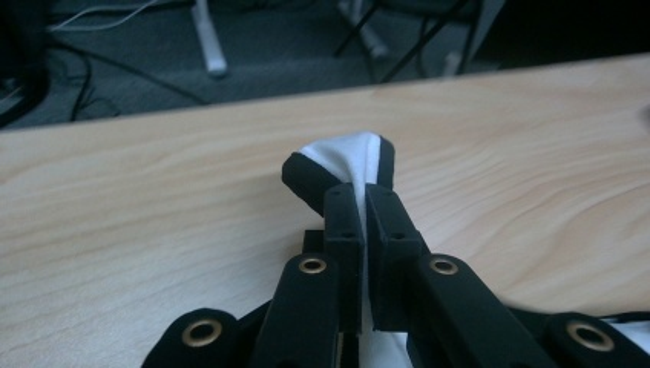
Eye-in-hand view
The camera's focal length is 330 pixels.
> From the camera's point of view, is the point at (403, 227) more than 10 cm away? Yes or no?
no
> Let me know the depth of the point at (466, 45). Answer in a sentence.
The camera sees the point at (466, 45) at a depth of 107 cm.
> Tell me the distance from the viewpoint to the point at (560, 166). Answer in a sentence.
The estimated depth of the point at (560, 166) from the camera is 21 cm.
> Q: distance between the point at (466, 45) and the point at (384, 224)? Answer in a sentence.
The actual distance between the point at (466, 45) and the point at (384, 224) is close to 118 cm.
